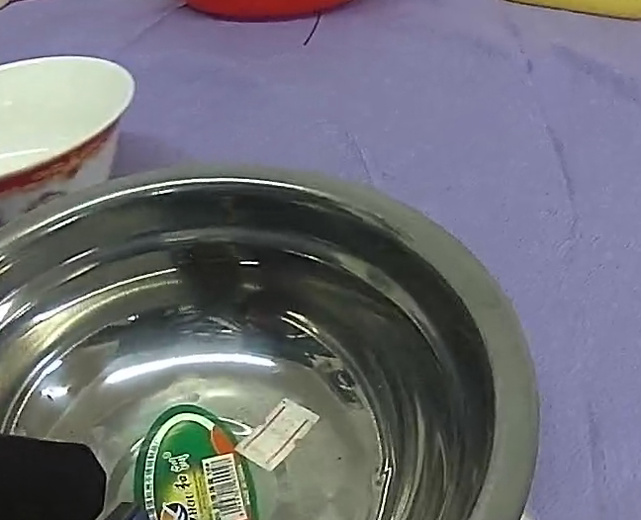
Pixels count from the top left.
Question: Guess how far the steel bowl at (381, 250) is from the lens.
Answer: 15.5 centimetres

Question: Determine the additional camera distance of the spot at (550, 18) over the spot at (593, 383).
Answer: 28.1 centimetres

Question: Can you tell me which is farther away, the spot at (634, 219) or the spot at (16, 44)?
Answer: the spot at (16, 44)

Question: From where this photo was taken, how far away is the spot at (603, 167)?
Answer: 31.9 centimetres

